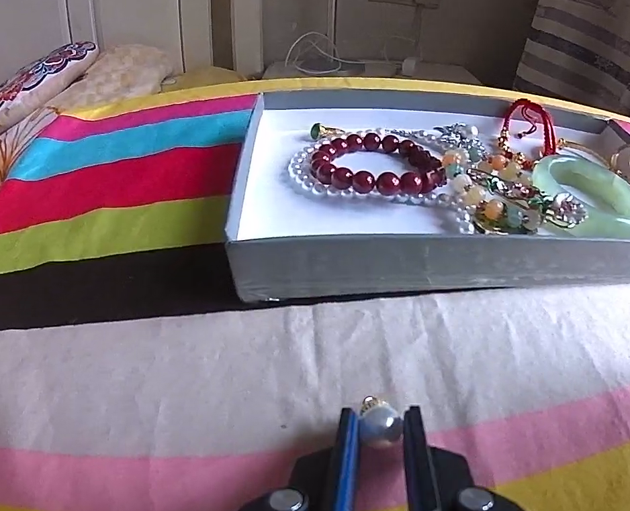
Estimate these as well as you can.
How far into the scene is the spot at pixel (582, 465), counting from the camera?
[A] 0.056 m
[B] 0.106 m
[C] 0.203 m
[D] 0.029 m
B
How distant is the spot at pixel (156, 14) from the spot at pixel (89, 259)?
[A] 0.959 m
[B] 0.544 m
A
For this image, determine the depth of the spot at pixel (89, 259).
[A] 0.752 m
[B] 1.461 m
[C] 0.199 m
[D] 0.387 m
C
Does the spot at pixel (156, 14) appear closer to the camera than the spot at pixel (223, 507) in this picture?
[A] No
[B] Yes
A
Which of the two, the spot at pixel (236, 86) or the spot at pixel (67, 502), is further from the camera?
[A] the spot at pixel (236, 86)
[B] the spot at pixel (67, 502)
A
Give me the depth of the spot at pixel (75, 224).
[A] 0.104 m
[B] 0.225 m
B
